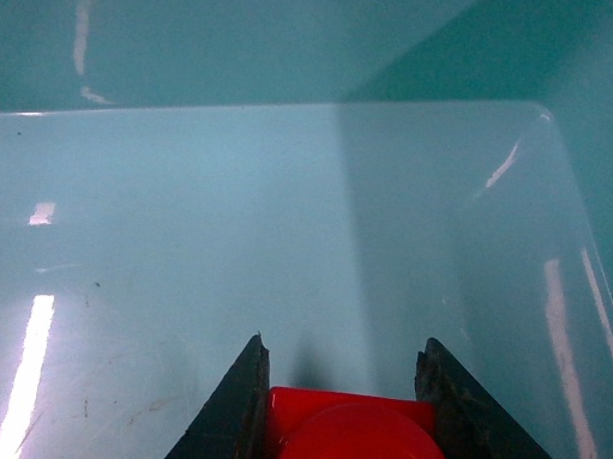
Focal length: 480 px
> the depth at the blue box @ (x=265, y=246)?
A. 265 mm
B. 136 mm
B
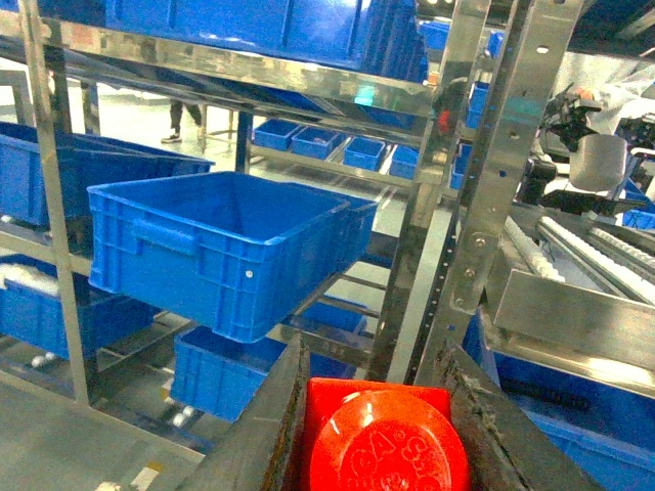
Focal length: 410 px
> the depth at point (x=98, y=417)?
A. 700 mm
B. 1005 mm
B
